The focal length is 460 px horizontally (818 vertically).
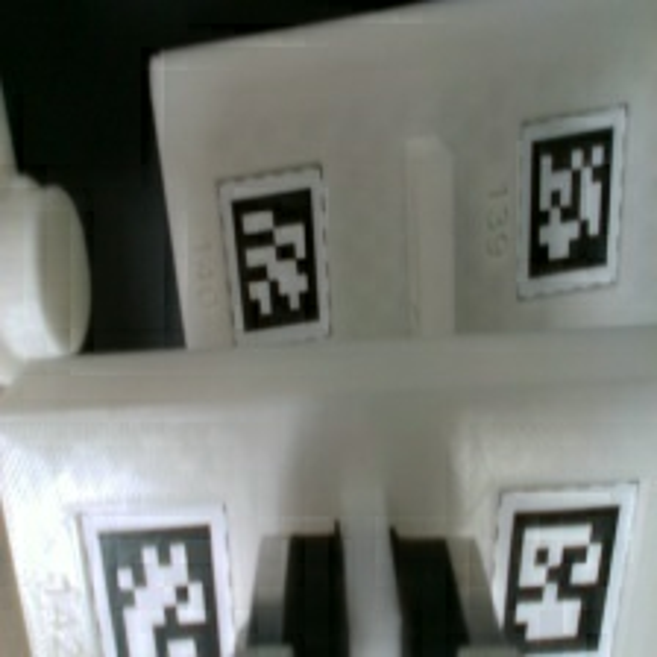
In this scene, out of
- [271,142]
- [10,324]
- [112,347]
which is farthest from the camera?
[112,347]

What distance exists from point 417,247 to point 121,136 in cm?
7.9

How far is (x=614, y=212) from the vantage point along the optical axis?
11.6cm

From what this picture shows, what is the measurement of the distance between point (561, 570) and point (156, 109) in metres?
0.10

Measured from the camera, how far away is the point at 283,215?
0.378 feet

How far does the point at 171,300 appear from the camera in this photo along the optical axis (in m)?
0.13

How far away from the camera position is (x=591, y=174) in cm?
11.4

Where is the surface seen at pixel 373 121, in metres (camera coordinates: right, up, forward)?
(0.010, 0.027, 0.111)

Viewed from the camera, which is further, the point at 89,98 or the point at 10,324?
the point at 89,98

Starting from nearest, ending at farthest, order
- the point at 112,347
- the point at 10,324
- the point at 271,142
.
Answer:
the point at 10,324, the point at 271,142, the point at 112,347

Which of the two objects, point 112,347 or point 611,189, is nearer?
point 611,189

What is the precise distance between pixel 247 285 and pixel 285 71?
3.1cm

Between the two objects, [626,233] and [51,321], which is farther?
[626,233]

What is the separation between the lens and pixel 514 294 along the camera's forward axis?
12.0cm

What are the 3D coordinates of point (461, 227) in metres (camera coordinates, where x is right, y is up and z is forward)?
(0.032, 0.014, 0.116)

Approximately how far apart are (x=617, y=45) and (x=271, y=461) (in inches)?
3.83

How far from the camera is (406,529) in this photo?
0.245 feet

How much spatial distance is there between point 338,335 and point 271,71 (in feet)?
0.13

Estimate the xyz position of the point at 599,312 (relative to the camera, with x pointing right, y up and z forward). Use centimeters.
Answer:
(6.9, 0.2, 12.1)

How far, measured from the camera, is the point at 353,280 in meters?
0.12

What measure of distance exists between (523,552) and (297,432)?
3.9cm

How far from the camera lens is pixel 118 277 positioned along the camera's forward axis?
0.429 ft

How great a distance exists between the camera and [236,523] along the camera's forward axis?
0.07 metres
